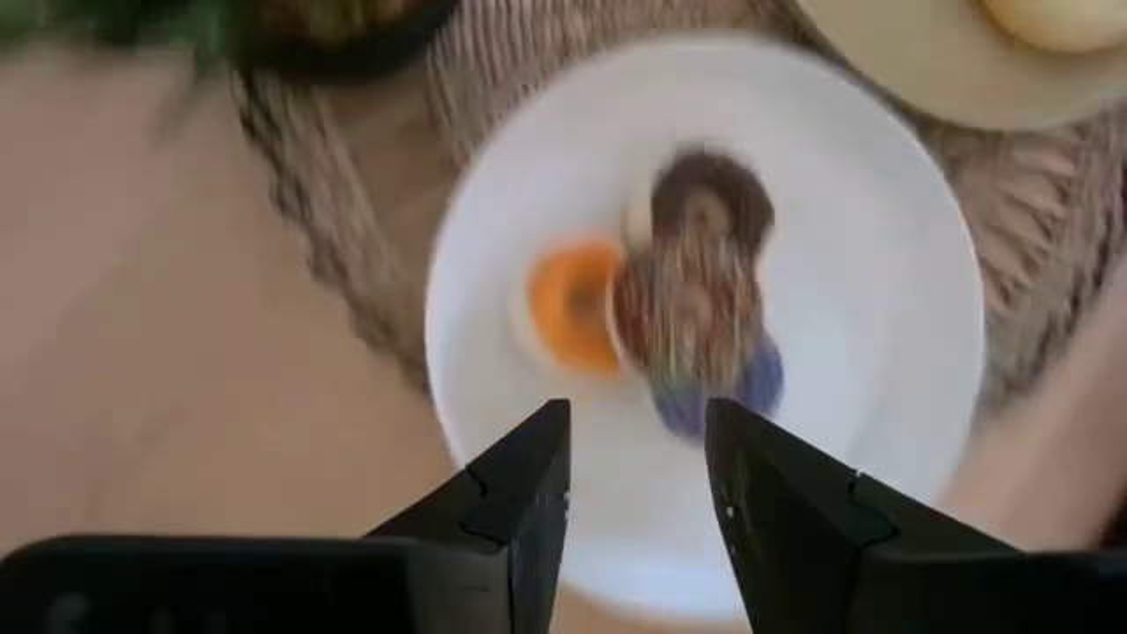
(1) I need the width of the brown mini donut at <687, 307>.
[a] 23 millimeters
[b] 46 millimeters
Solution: b
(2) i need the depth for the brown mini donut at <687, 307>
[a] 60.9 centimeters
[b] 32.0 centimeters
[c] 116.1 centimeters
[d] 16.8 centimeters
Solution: d
